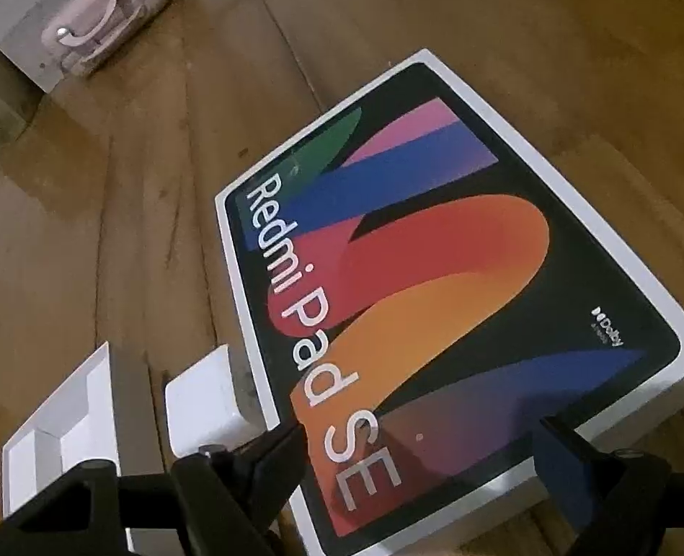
(1) How much depth separates the surface at <436, 365> from the surface at <344, 73>? (Unit: centimetres) A rough figure will do. Say it as you would aloud.
Solution: twenty-three centimetres
(2) distance camera the surface at <129, 226>
(Unit: centimetres) A rough figure will do. Say it as you would aloud.
Solution: fifty centimetres
(3) I'm trying to tell which is farther from the camera, the surface at <34, 165> or the surface at <523, 385>.
Solution: the surface at <34, 165>
(4) The surface at <130, 94> or the surface at <647, 100>, which one's closer?
Solution: the surface at <647, 100>
(5) How far from the surface at <523, 385> is the surface at <647, 100>? (Unit: centimetres) A rough figure will do. Say it as you would aloud.
Solution: twenty centimetres
